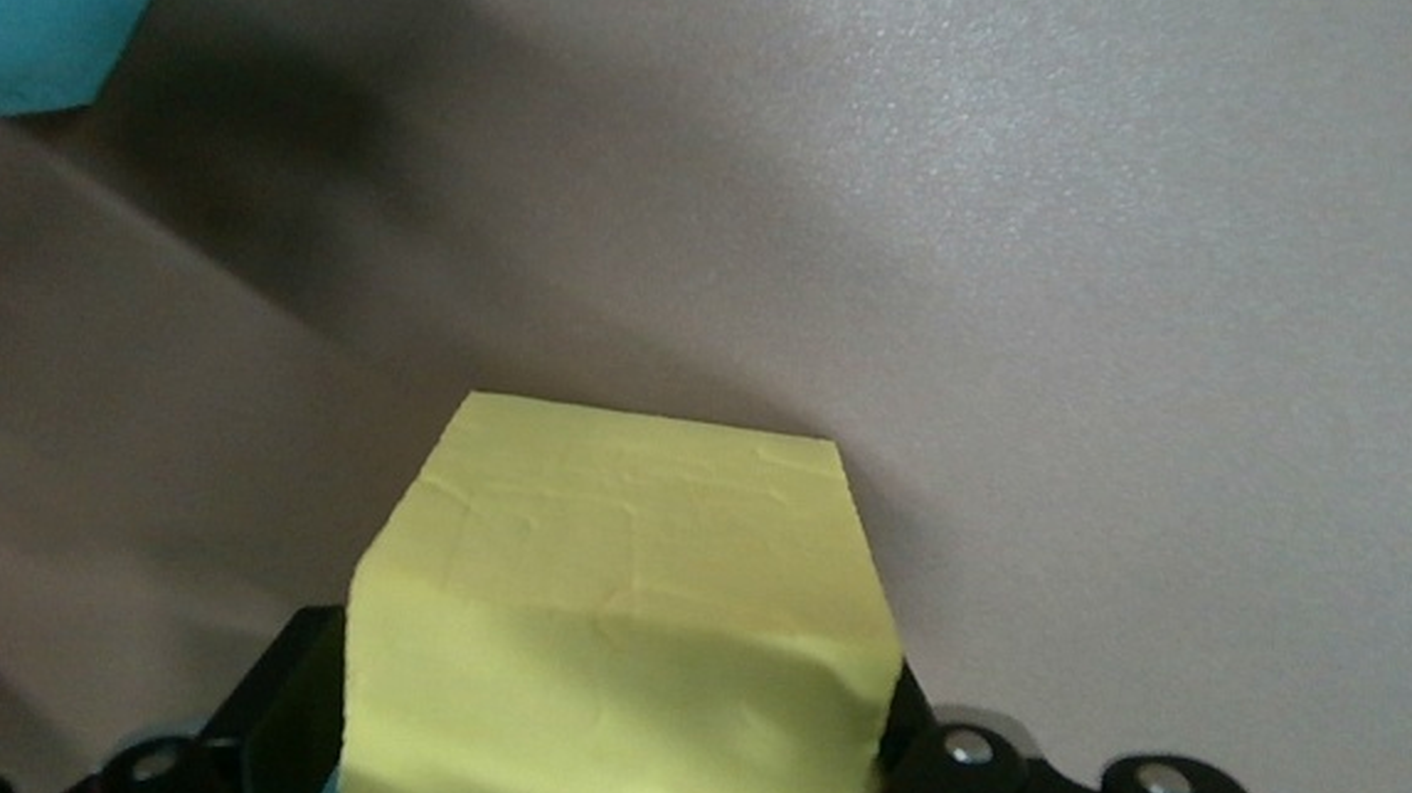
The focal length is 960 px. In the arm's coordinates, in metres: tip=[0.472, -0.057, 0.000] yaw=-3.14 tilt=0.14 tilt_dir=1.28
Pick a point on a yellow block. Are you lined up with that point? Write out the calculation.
Yellow block: pixel (624, 646)
Spot straight below the gripper: (594, 607)
Offset right in the image ≈ 0.010 m
Offset up in the image ≈ 0.035 m (as if seen from straight overhead; perspective puts the point's pixel below the landing spot)
Image right, in the arm's axes = (cos(yaw), sin(yaw)) = (cos(-3.14), sin(-3.14)) = (-1.000, -0.002)
Image up, in the arm's axes = (-sin(yaw), cos(yaw)) = (0.002, -1.000)
Move = offset right · image right + offset up · image up = 0.010 · (-1.000, -0.002) + 0.035 · (0.002, -1.000) = (-0.010, -0.035) m
Target = tip + move = (0.472, -0.057) + (-0.010, -0.035) = (0.462, -0.092) m
Distance to move = √((-0.010)² + (-0.035)²) = 0.036 m
Lined up (within 0.02 m)? 0.036 ≥ 0.02, so no
